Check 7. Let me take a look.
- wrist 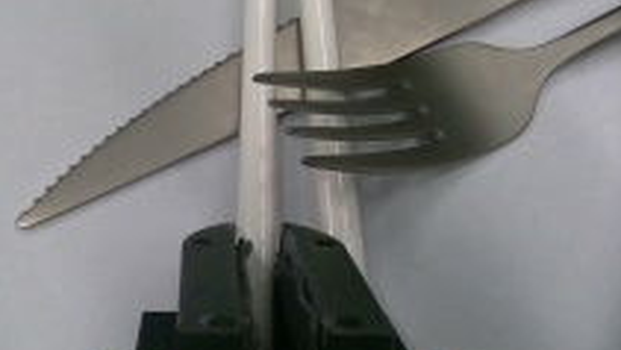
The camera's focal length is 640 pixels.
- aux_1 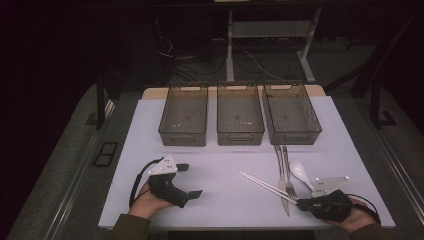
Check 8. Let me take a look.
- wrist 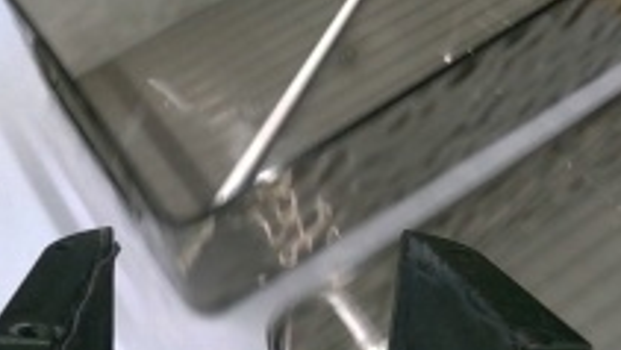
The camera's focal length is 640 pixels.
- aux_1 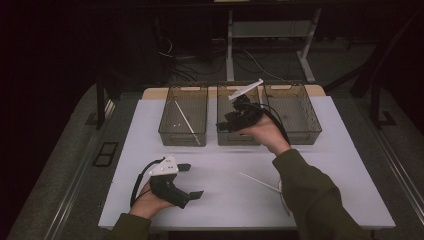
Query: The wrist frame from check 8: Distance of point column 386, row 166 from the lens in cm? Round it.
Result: 24
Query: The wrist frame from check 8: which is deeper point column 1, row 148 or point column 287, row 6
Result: point column 287, row 6
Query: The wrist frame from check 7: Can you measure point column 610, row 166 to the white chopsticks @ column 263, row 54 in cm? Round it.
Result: 7
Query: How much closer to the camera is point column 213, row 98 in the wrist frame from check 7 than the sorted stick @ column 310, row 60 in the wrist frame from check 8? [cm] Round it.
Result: 19
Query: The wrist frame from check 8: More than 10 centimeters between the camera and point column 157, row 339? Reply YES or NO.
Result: YES
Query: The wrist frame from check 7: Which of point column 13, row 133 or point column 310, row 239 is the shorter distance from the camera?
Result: point column 310, row 239
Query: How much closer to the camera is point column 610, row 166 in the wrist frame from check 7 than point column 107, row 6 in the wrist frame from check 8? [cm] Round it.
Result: 17
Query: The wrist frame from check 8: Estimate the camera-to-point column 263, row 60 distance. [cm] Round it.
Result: 32
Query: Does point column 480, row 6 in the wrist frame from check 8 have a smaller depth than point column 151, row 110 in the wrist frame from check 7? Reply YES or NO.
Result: NO
